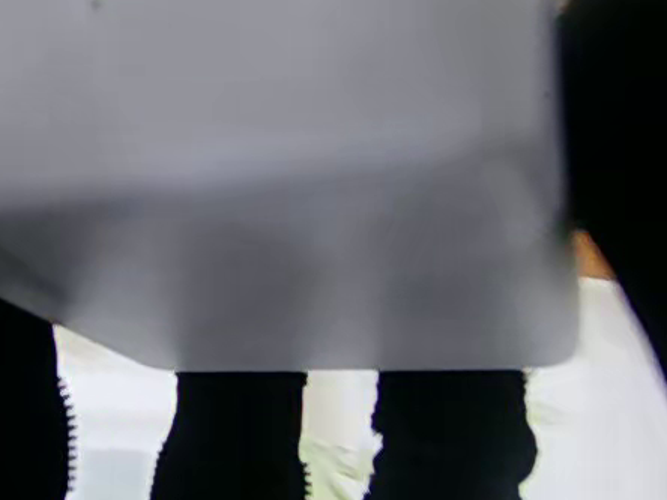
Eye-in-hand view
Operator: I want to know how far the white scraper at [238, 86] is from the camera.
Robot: ~0.076 m
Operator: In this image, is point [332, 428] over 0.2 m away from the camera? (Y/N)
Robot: Y
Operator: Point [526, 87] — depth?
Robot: ~0.069 m
